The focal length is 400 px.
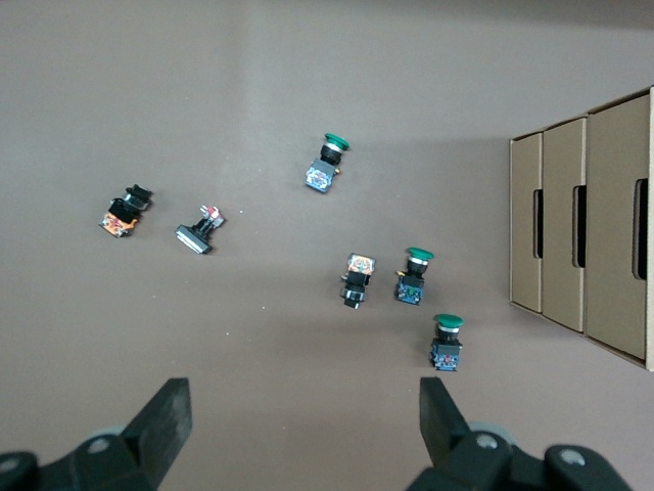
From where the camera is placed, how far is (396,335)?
0.598m

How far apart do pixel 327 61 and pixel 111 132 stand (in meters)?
0.326

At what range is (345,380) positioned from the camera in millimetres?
603

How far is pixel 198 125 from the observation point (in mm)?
567

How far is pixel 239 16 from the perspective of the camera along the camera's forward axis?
0.556 meters

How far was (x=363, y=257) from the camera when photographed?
0.566 m

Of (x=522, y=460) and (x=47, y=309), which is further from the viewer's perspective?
(x=47, y=309)

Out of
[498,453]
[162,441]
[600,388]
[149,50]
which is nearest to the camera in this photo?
[498,453]

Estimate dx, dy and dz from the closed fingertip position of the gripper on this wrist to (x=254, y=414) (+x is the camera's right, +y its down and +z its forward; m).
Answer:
(-0.104, 0.198, 0.441)

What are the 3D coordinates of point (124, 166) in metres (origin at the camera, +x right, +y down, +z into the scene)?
(-0.298, -0.117, 0.569)

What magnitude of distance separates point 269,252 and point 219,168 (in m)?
0.141

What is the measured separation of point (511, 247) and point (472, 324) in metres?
0.130

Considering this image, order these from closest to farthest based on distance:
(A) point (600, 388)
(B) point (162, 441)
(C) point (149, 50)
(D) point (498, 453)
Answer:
(D) point (498, 453)
(B) point (162, 441)
(C) point (149, 50)
(A) point (600, 388)

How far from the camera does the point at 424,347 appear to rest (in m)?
0.601

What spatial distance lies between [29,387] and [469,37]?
0.834 metres

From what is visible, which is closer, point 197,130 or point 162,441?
point 162,441

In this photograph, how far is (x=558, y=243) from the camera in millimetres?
468

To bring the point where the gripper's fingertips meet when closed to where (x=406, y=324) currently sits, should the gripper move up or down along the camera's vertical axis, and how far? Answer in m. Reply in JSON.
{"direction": "down", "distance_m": 0.057}

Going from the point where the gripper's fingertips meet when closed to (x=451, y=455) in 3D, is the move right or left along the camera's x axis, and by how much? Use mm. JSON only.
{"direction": "right", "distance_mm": 43}

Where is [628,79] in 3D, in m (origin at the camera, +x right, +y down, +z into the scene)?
(0.437, -0.245, 0.573)

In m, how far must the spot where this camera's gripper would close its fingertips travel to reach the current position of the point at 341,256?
0.426

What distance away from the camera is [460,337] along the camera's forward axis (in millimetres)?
601

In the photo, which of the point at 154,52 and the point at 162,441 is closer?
the point at 162,441

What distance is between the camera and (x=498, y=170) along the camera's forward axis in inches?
22.86

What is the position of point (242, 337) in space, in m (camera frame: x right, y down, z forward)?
(-0.131, 0.135, 0.594)

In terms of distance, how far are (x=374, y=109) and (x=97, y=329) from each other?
1.719 ft

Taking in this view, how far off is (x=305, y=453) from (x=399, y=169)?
458 millimetres
